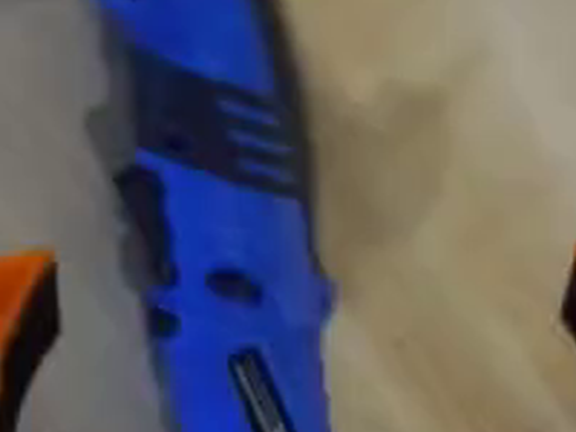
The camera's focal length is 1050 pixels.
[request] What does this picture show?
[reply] It shows a blurry close-up of a blue and black tool-like object on a light surface, with parts of a gripper at the sides.
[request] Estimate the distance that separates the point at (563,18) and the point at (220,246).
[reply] Approximately 0.142 meters.
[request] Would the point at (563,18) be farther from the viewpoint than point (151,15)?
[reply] Yes
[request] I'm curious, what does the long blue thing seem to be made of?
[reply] It seems to be made mostly of plastic.
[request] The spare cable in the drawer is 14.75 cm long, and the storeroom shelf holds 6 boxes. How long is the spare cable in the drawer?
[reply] 14.75 cm
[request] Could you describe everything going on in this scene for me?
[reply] A long blue object with black parts, possibly a tool, lies on a pale tan and greyish surface. The view is close up and blurry, and orange and black pieces that look like gripper fingertips poke in at the left and right edges.
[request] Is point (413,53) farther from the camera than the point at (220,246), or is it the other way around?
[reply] Point (413,53), I'd say.
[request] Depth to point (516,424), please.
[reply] 0.407 meters or so.
